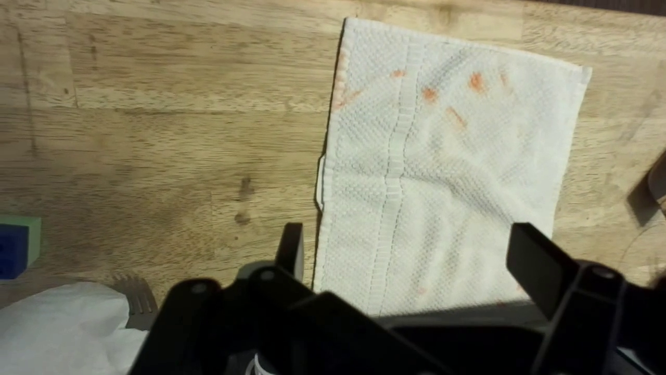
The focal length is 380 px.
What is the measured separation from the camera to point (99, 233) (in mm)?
302

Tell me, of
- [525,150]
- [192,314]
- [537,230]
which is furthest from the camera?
[525,150]

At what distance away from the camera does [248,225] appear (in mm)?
334

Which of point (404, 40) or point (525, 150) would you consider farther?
point (525, 150)

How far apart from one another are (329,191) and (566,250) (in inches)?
11.93

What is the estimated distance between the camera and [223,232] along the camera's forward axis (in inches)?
12.99

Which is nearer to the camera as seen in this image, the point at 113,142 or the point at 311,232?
the point at 113,142

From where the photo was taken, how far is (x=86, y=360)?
0.288 meters

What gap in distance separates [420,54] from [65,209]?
0.313m

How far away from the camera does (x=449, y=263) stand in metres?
0.402

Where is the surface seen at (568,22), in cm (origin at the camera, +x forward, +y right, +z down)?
(37.2, 22.7, -16.3)

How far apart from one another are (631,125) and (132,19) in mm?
501

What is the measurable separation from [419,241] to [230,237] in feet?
0.602

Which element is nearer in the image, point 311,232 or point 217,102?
point 217,102

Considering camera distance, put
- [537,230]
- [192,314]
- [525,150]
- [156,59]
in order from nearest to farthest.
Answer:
[192,314], [537,230], [156,59], [525,150]

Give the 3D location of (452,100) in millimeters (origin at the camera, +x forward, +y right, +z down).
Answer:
(353, 108, -83)

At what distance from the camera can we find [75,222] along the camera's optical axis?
0.969 ft

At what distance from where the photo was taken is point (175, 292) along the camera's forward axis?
106 mm

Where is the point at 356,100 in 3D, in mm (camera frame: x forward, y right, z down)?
(328, 18, -77)

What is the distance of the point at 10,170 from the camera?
275 mm

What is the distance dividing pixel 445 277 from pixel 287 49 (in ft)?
0.907

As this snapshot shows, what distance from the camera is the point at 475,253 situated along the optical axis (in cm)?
40.8

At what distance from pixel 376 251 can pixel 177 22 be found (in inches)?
10.19
